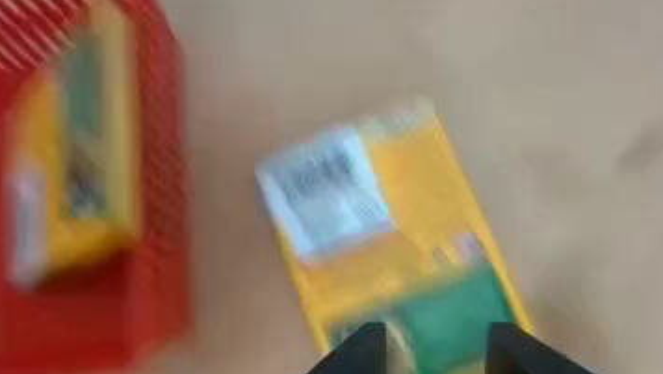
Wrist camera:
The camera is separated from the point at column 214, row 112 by 25.6 cm.
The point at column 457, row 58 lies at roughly 23.8 cm from the camera.
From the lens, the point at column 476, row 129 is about 22.8 cm away.
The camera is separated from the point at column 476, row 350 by 19.7 cm.
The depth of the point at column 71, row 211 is 18.7 cm.
